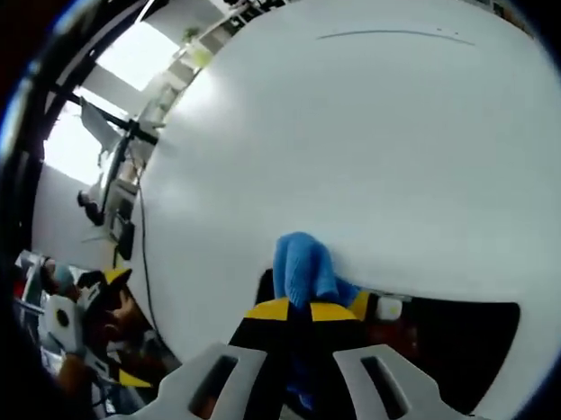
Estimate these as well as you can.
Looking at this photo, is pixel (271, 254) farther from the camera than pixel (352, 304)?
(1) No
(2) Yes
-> 2
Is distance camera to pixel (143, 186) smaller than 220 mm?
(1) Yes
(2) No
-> 2
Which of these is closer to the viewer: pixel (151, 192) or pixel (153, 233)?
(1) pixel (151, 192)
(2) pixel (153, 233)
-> 2
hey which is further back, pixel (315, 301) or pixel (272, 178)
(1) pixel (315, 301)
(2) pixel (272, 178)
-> 2
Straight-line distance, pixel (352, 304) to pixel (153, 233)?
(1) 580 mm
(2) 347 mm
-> 2
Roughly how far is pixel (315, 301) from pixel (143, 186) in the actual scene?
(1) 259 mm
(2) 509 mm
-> 2
